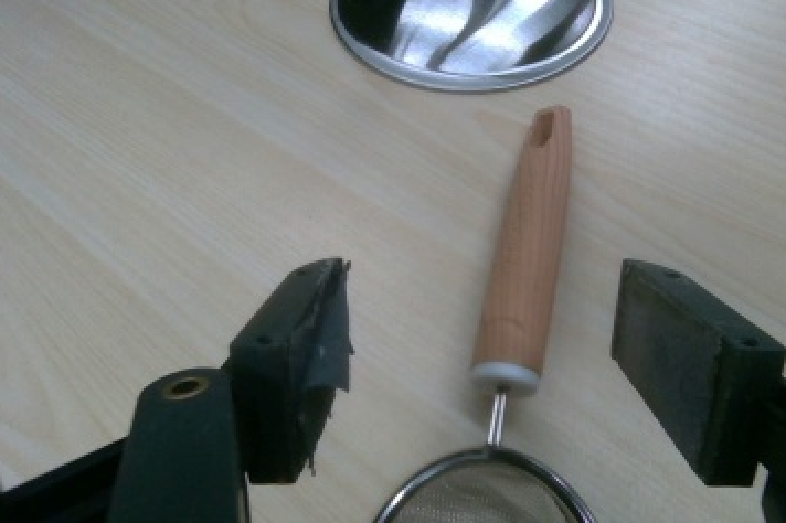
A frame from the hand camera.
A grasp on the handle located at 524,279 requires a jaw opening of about 2.1 cm.
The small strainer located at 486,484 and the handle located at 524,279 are 6.2 cm apart.
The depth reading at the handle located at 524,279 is 15.3 cm.
